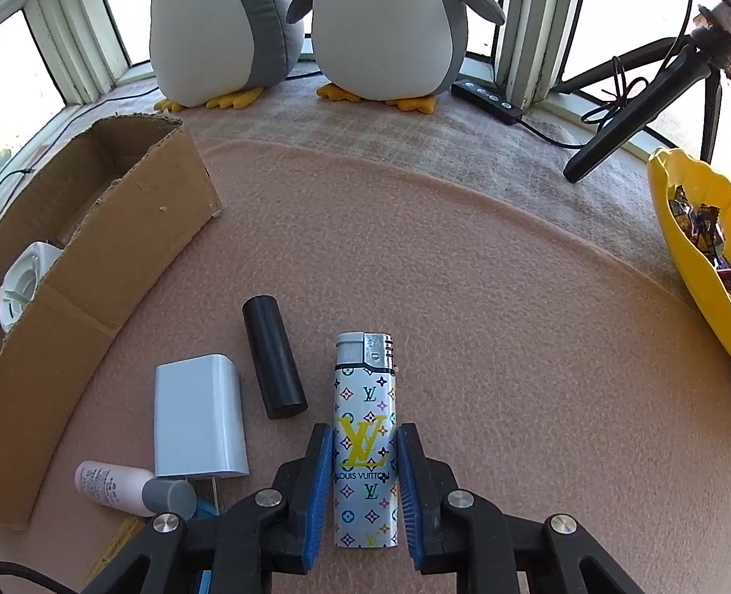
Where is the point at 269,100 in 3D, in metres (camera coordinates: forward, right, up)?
(0.280, -0.090, 0.193)

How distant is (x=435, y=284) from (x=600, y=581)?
138 mm

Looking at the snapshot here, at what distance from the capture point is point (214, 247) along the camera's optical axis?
17.9cm

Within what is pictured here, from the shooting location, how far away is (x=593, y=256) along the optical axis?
0.168 m

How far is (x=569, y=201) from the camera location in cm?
19.5

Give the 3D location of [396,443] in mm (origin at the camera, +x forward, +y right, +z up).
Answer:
(108, 11, -50)

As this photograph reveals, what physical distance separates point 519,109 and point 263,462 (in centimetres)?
31.7

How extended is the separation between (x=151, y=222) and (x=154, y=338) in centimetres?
6.0

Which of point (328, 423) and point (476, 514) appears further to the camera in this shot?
point (328, 423)

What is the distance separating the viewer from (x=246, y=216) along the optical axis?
190mm

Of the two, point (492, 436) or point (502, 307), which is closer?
point (492, 436)

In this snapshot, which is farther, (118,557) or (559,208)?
(559,208)

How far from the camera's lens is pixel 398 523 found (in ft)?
0.350

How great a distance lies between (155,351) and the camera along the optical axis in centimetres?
14.7

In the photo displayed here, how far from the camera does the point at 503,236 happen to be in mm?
175

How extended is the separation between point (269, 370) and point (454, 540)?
9.2 cm

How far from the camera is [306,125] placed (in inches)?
9.64

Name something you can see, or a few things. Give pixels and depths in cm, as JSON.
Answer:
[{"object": "patterned lighter", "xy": [366, 448], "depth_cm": 10.5}, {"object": "white charger", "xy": [200, 418], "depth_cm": 10.8}, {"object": "cardboard box", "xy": [103, 272], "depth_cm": 12.7}, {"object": "pink mat", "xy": [473, 294], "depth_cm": 15.7}]
